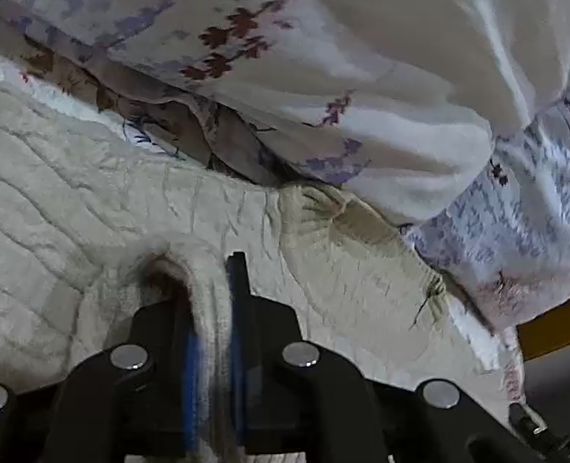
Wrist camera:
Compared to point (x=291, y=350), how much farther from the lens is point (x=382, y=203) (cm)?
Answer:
15.2
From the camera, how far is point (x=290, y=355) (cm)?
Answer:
8.3
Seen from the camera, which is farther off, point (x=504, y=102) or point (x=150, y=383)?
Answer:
point (x=504, y=102)
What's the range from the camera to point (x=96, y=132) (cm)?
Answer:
14.2
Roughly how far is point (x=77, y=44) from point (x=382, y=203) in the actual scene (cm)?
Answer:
16.6
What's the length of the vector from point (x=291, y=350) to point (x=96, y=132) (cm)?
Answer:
10.4
